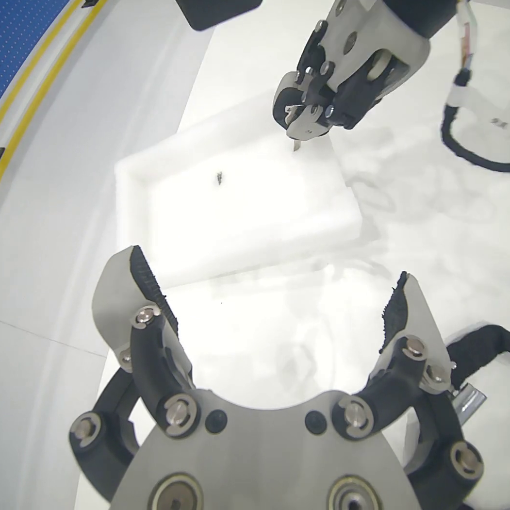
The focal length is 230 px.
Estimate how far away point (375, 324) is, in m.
0.244
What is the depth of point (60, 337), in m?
0.951
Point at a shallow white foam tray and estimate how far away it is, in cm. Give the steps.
Position in the image: (280, 205)
Opposite edges: (118, 236), (334, 157)
Span in pixels = √((334 − 118)² + (236 − 157)²) = 230 px
Physical span ≈ 26.4 cm
Depth = focal length × physical span ÷ span in pixels = 230 × 26.4 ÷ 230 = 26.4 cm
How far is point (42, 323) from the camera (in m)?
0.980
